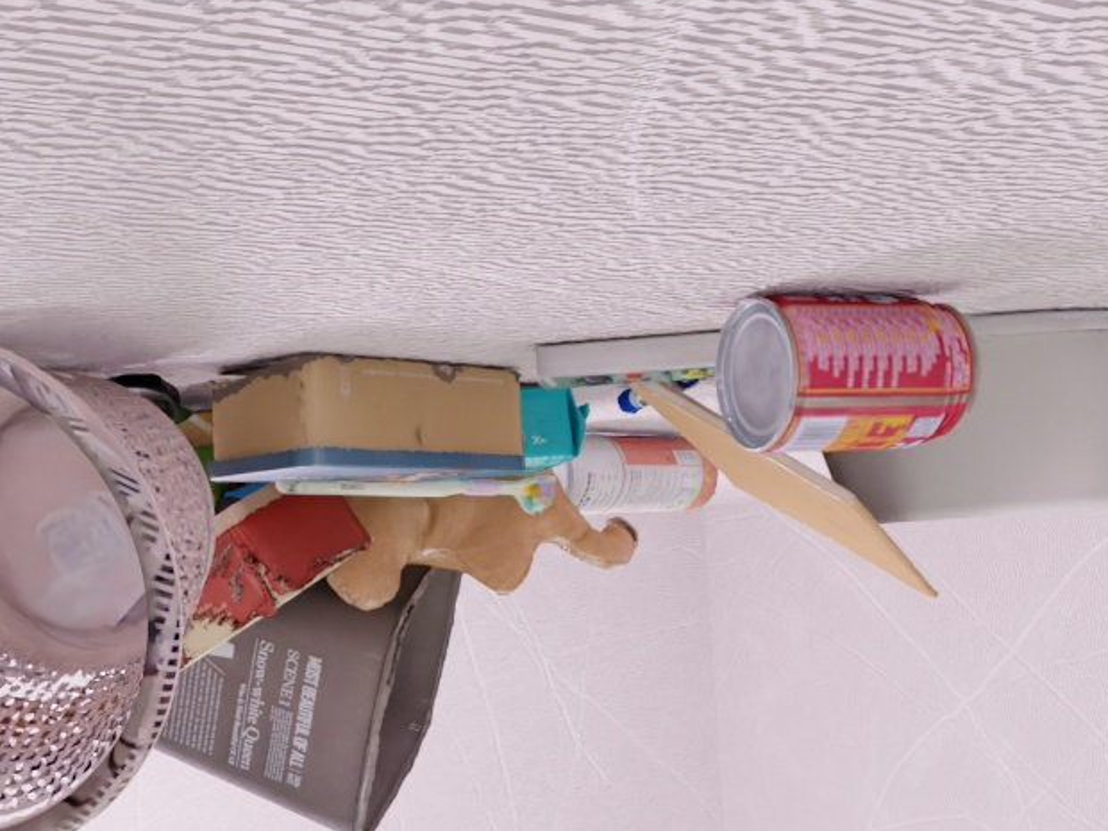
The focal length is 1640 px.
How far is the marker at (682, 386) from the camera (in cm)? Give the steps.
Edge pixels: (617, 395), (699, 383)
Actual span across the view ≈ 4.9 cm
Span in pixels = √((699 − 617)² + (395 − 383)²) = 83 px
Depth = focal length × actual span / span in pixels = 1640 × 4.9 / 83 = 96.8 cm
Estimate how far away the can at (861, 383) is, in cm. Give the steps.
Edge pixels: (716, 371), (975, 371)
Actual span across the view ≈ 11.1 cm
Span in pixels = 975 − 716 = 259 px
Depth = focal length × actual span / span in pixels = 1640 × 11.1 / 259 = 70.3 cm
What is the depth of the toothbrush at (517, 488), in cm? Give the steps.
Edge pixels: (278, 491), (559, 482)
Actual span across the view ≈ 16.6 cm
Span in pixels = √((559 − 278)² + (491 − 482)²) = 281 px
Depth = focal length × actual span / span in pixels = 1640 × 16.6 / 281 = 96.9 cm
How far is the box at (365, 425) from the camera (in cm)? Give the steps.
Edge pixels: (210, 419), (521, 413)
Actual span across the view ≈ 16.3 cm
Span in pixels = √((521 − 210)² + (419 − 413)²) = 311 px
Depth = focal length × actual span / span in pixels = 1640 × 16.3 / 311 = 86.0 cm
